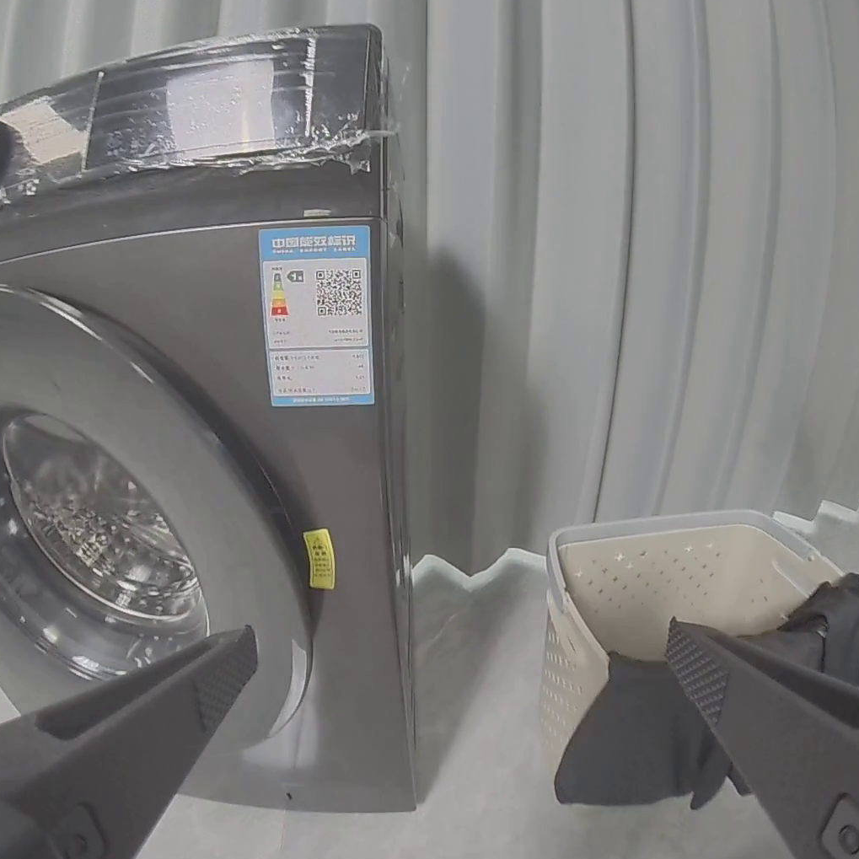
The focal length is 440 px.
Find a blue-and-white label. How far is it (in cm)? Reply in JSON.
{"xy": [314, 271], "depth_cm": 24.7}
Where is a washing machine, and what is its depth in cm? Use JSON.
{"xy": [124, 298], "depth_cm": 23.9}
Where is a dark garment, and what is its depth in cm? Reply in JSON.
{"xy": [641, 748], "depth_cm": 35.8}
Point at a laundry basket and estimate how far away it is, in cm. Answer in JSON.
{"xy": [736, 572], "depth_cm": 61.4}
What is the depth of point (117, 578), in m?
0.41
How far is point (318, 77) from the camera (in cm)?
20.8
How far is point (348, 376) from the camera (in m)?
0.27
